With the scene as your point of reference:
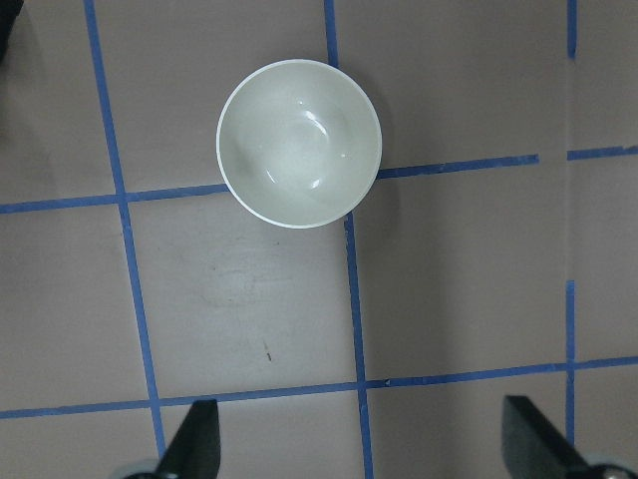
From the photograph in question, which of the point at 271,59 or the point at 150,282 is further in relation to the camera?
the point at 150,282

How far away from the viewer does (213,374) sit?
527mm

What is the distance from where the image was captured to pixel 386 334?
1.707 feet

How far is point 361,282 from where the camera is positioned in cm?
51.0

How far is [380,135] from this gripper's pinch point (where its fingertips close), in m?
0.321

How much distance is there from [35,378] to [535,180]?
0.599 meters

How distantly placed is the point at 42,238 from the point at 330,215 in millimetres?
313

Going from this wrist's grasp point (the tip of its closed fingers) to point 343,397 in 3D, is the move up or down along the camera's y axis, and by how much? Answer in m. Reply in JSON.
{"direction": "down", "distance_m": 0.122}

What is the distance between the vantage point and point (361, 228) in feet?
1.642

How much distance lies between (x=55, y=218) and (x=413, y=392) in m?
0.440

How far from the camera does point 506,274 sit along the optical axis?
1.672 feet

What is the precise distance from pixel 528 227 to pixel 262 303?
302mm

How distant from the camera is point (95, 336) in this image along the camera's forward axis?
519mm

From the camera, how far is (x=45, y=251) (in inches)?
19.75

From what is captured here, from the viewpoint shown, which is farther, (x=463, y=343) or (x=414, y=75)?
(x=463, y=343)

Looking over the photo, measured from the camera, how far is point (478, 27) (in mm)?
465

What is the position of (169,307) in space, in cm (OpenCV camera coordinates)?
(-16.8, 7.4, 51.3)

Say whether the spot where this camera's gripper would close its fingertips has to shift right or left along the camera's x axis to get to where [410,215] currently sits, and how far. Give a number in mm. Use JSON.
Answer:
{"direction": "right", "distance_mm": 83}

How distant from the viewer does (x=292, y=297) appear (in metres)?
0.513

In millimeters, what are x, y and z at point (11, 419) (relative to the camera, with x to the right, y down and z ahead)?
(-362, 208, 536)

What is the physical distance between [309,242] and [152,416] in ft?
0.901

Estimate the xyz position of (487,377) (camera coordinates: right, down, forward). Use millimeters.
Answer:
(191, 156, 531)

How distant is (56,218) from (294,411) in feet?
1.113

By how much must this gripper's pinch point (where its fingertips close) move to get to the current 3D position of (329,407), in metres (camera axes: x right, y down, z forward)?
(-0.003, 0.135, 0.375)

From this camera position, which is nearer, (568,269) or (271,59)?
(271,59)
